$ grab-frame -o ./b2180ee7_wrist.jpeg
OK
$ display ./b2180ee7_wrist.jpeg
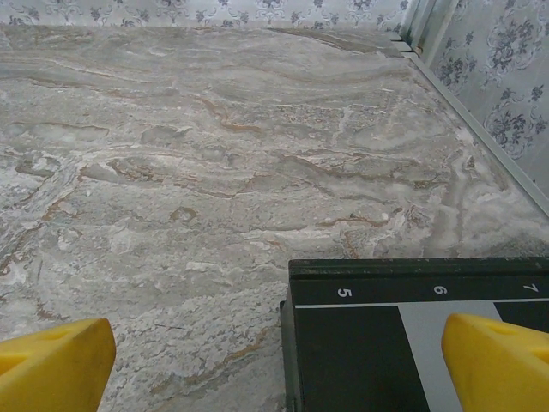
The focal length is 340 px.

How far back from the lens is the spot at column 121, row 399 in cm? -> 14
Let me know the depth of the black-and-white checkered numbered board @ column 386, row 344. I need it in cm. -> 12
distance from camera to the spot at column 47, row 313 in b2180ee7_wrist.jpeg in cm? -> 15
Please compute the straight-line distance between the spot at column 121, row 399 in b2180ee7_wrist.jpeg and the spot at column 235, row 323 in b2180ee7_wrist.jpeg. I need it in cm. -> 6
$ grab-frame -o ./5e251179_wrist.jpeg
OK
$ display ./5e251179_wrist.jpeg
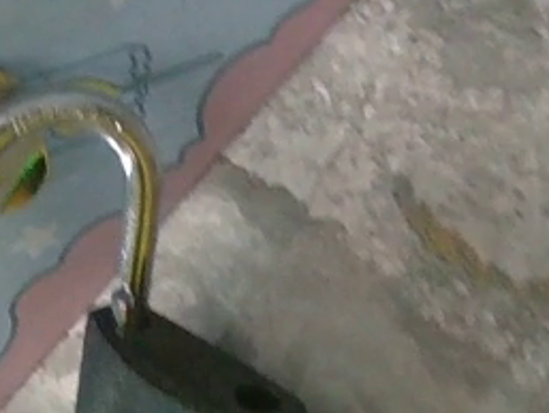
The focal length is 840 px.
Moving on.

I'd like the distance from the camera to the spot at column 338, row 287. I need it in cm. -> 11
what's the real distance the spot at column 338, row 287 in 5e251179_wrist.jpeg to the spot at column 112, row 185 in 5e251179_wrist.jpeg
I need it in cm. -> 3
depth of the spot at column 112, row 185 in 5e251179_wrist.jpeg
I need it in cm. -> 12
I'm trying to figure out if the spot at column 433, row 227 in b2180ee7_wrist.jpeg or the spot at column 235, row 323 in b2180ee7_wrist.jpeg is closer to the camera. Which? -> spot at column 235, row 323 in b2180ee7_wrist.jpeg
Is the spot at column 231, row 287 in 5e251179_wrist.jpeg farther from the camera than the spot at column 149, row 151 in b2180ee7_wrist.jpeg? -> no
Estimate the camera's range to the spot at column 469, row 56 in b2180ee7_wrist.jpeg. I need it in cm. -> 38
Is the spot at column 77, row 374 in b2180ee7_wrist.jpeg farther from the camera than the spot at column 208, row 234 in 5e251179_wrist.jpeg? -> no
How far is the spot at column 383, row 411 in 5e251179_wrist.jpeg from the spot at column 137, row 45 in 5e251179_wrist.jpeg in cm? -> 5
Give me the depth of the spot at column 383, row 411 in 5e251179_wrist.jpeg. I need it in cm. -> 11
